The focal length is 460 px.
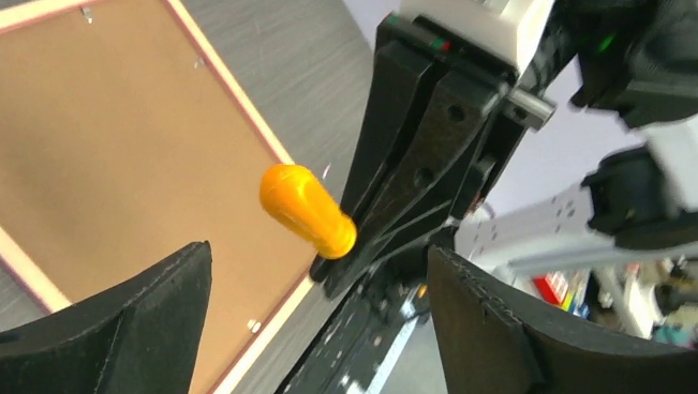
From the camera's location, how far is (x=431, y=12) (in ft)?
0.61

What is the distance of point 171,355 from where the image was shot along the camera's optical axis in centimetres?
10.7

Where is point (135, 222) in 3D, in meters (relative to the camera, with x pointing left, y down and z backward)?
(0.223, 0.026, -0.473)

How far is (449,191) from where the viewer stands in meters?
0.23

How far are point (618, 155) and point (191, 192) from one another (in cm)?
45.7

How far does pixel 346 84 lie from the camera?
0.80m

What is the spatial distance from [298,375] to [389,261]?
236 millimetres

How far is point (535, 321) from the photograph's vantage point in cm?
8.2

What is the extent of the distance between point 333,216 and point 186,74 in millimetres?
471

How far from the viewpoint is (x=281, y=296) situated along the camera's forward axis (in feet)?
1.90

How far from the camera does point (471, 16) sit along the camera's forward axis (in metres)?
0.18

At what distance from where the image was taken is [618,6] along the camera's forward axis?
0.22m

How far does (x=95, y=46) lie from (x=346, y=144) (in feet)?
1.28

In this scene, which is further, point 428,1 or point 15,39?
point 15,39

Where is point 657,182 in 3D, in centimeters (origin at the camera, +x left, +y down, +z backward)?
(-28.7, -1.4, -44.3)

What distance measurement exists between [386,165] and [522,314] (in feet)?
0.43

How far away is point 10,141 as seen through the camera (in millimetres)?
409

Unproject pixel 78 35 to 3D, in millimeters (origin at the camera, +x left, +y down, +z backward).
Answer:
(291, -174, -479)

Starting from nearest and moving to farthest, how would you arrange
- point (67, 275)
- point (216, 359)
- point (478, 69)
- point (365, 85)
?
1. point (478, 69)
2. point (67, 275)
3. point (216, 359)
4. point (365, 85)

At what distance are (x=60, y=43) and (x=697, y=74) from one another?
21.08 inches

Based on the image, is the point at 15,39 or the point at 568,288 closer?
the point at 15,39

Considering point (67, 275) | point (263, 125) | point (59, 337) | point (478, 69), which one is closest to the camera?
point (59, 337)

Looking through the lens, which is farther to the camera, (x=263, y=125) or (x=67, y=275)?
(x=263, y=125)
